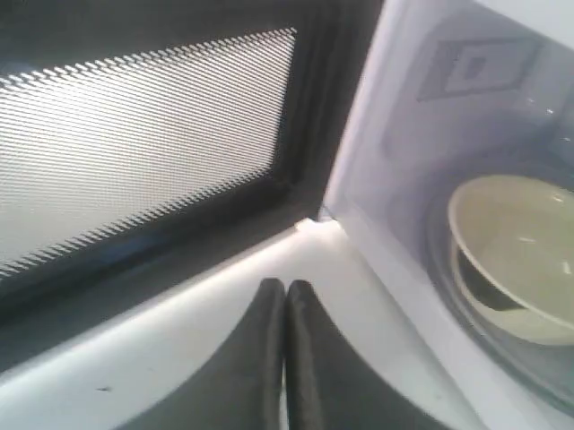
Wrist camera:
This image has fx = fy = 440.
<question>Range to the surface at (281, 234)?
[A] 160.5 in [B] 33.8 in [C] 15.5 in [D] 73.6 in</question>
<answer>[C]</answer>
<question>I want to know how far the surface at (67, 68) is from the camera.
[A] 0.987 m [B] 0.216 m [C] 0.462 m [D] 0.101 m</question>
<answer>[B]</answer>
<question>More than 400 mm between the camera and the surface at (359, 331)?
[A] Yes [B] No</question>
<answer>[B]</answer>
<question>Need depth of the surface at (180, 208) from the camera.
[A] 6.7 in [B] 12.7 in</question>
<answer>[B]</answer>
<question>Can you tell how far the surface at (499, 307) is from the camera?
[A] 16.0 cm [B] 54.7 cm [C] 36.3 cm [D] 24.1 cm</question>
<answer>[D]</answer>
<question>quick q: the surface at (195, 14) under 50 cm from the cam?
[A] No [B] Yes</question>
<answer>[B]</answer>
